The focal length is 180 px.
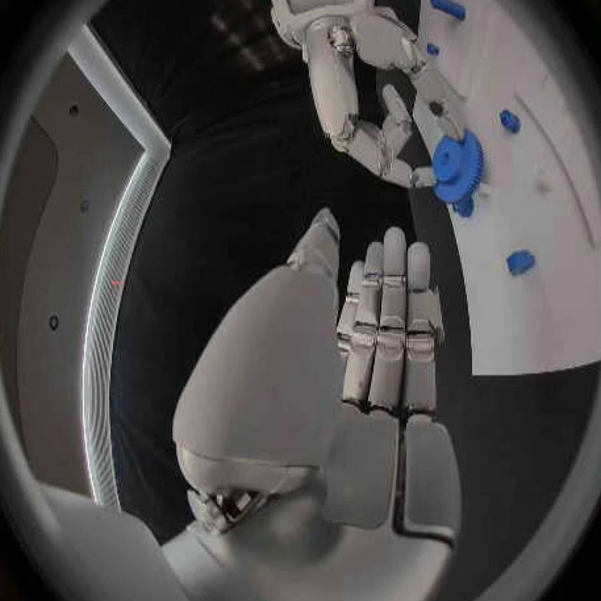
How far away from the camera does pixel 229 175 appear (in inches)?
34.32

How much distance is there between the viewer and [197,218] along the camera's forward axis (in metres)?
0.857

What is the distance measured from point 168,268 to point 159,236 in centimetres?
29.8

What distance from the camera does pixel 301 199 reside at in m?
0.693

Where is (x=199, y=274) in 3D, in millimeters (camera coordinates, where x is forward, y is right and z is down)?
(761, -470, -97)

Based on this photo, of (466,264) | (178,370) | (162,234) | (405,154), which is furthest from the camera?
(162,234)

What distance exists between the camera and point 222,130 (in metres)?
1.023

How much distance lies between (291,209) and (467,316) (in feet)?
2.174

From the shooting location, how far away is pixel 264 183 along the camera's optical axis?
781 mm

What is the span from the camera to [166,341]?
714mm

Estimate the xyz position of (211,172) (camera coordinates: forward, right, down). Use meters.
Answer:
(0.931, -0.556, -0.628)

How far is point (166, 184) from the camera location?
1095mm

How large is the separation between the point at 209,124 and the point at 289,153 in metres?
0.880

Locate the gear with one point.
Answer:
(456, 167)

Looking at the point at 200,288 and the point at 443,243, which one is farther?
the point at 200,288

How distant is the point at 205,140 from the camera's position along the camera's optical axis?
3.492 feet

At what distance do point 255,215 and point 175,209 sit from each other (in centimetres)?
66.6

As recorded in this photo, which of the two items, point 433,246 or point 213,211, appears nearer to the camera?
point 433,246
